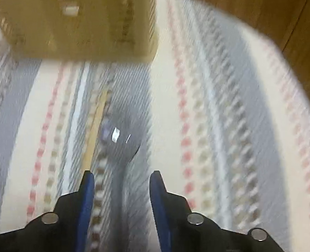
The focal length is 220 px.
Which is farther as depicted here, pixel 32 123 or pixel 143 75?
pixel 143 75

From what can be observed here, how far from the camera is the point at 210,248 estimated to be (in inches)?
2.55

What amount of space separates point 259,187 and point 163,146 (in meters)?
0.091

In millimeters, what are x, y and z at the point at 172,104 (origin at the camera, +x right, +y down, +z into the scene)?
(16, -20, 198)

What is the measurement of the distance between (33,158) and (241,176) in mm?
180

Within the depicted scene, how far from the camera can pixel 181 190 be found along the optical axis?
6.35 inches

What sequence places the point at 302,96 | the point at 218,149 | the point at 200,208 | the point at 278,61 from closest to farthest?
the point at 200,208, the point at 218,149, the point at 302,96, the point at 278,61

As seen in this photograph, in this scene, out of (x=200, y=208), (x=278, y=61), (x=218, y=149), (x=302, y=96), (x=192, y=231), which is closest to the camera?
(x=192, y=231)

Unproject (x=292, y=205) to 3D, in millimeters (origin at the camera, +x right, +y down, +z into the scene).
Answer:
(127, 70, 156)

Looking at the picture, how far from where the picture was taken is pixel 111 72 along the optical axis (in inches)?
8.41

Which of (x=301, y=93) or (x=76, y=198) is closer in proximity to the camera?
(x=76, y=198)

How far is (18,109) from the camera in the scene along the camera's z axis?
189 mm

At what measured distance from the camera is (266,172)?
17.0 cm

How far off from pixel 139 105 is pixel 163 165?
0.060 meters

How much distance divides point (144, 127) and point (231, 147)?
0.078 meters

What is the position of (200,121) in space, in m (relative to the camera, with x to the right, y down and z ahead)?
(0.041, -0.004, 0.191)

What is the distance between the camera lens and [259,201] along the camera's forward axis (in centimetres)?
15.8

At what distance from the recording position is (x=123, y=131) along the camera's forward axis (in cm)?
18.3

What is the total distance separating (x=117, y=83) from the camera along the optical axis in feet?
0.679

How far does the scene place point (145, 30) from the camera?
18.5cm

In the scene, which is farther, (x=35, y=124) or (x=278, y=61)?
(x=278, y=61)

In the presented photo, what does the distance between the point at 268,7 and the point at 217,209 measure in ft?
1.428

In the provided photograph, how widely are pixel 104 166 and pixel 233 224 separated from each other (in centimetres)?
11.4
